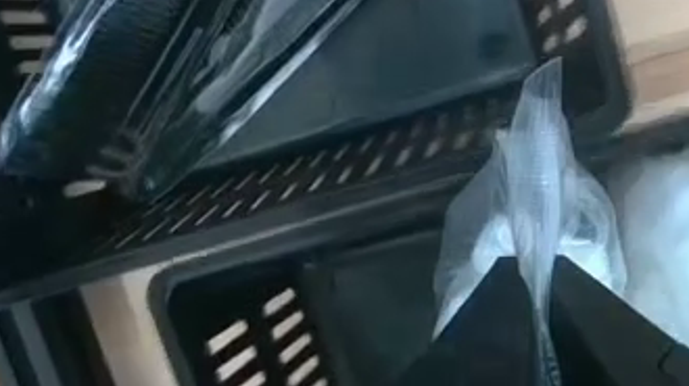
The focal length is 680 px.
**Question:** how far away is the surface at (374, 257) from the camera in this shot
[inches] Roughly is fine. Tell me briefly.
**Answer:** From the viewpoint of this photo, the surface at (374, 257) is 8 inches away.

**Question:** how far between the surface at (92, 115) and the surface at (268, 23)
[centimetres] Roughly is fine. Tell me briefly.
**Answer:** Taking depth into account, the surface at (92, 115) and the surface at (268, 23) are 5 centimetres apart.

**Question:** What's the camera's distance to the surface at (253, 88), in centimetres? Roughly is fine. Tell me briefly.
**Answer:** The z-distance from the camera to the surface at (253, 88) is 19 centimetres.

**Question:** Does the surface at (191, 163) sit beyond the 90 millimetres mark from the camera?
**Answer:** Yep

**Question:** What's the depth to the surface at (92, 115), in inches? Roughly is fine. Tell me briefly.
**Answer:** The estimated depth of the surface at (92, 115) from the camera is 7 inches.

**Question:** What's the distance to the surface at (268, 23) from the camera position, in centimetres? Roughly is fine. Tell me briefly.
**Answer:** The distance between the lens and the surface at (268, 23) is 19 centimetres.

